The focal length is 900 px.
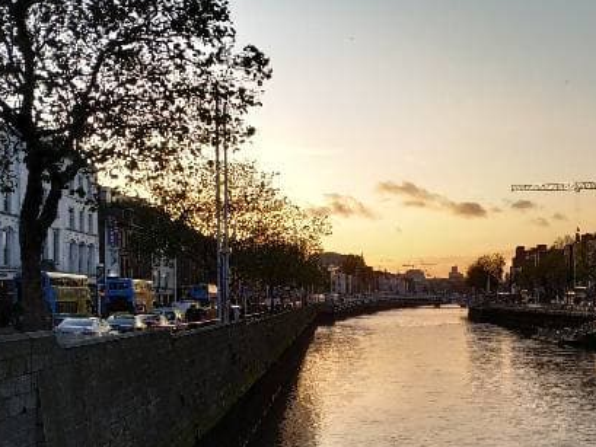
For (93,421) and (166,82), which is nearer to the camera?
(93,421)

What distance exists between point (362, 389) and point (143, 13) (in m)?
31.8

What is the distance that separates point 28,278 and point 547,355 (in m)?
62.4

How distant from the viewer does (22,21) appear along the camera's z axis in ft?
69.5

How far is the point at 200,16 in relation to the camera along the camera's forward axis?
22673 mm

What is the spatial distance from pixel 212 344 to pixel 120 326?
850 inches

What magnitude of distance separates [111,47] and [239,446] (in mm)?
14729

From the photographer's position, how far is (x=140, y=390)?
20068mm

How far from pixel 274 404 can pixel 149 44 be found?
2499 cm

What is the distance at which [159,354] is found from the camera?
904 inches

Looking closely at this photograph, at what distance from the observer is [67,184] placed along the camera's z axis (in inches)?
887

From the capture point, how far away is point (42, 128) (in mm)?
22785

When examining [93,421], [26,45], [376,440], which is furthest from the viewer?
[376,440]

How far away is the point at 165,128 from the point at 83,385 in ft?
29.2

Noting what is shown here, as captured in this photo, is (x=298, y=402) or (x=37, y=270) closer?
(x=37, y=270)

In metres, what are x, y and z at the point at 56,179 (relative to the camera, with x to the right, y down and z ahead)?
(-5.61, -0.96, 21.99)

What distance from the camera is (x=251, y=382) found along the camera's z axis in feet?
141

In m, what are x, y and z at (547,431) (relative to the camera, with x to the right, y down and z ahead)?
(9.78, 8.16, 34.20)

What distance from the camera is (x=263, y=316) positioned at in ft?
197

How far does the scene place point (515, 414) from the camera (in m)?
39.2

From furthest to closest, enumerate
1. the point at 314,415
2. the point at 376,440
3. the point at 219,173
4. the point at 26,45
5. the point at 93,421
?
the point at 219,173 → the point at 314,415 → the point at 376,440 → the point at 26,45 → the point at 93,421

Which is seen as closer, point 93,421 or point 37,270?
point 93,421

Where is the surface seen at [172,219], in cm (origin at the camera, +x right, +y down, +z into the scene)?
(-733, -16, 5472)
